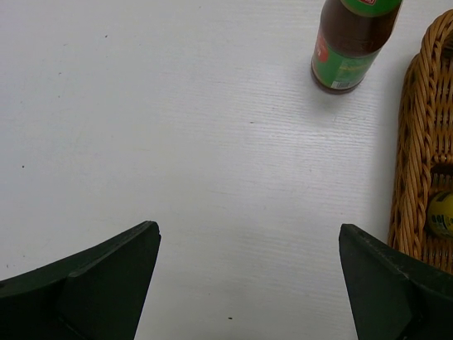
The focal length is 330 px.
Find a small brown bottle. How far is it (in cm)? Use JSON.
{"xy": [358, 20], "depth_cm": 20.1}
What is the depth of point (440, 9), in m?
0.315
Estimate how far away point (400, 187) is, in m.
0.293
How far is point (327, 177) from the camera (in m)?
0.318
